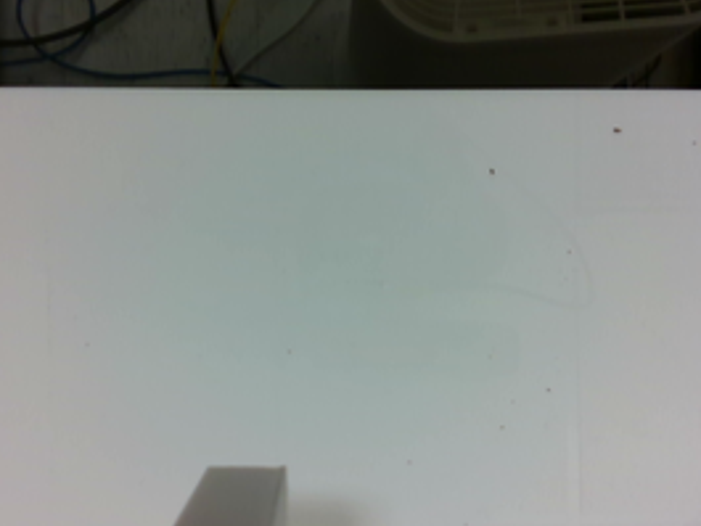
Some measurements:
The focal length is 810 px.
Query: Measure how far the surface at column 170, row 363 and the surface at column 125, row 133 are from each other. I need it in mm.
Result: 85 mm
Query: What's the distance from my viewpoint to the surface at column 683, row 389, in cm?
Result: 29.8 cm
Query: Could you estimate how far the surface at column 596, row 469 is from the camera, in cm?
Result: 29.6 cm
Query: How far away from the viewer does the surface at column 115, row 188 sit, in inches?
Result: 11.5 in
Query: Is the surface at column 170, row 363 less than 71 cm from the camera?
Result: yes
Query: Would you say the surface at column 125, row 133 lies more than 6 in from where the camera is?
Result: yes
